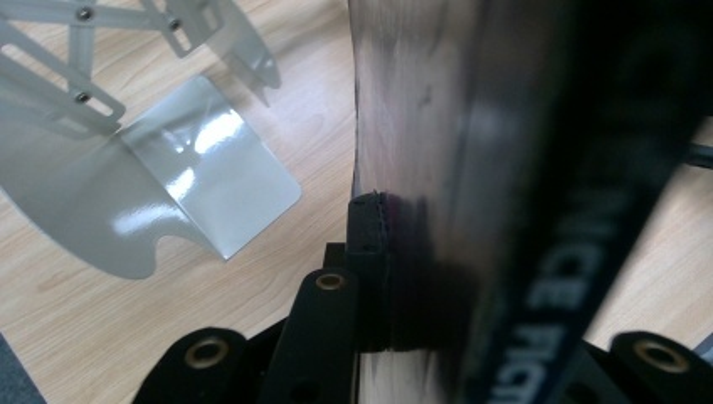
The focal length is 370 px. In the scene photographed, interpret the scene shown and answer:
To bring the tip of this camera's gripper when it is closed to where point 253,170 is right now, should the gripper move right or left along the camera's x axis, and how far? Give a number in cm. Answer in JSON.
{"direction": "left", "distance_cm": 9.5}

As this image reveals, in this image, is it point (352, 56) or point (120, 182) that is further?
point (352, 56)

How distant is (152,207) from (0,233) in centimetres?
11.0

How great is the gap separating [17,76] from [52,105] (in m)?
0.032

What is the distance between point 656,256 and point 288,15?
0.399 meters

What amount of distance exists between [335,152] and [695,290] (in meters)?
0.354

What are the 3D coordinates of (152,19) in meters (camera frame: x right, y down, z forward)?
(-0.133, -0.119, 0.234)

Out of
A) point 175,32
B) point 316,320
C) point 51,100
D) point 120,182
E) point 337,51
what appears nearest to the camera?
point 316,320

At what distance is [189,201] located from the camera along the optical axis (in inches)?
11.55

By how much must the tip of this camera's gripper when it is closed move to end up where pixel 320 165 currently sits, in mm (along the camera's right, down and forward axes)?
(-40, -39, 196)

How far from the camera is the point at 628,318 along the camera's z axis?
1.066ft

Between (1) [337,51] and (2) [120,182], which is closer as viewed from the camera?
(2) [120,182]

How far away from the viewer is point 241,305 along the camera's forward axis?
0.292 meters

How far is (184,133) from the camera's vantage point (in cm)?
29.8

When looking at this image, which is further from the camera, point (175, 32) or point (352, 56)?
point (352, 56)

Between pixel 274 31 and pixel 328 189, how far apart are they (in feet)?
0.480

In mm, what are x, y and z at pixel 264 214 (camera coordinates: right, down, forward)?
(-75, 10, 300)

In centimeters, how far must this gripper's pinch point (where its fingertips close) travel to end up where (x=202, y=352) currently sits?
6.5

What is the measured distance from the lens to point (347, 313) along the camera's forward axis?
0.223 feet

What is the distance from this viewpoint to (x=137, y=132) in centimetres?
29.3

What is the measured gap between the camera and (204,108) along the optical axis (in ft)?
0.991

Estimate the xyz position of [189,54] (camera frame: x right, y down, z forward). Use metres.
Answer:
(-0.141, -0.124, 0.305)

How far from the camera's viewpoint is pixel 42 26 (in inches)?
11.62

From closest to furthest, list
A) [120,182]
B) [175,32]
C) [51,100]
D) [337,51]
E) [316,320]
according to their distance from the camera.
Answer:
[316,320] → [51,100] → [175,32] → [120,182] → [337,51]

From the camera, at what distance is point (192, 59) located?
0.305 metres

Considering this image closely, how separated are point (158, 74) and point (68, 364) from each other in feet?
0.773

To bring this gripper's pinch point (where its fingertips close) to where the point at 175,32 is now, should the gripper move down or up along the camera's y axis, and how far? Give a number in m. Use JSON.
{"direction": "up", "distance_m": 0.128}
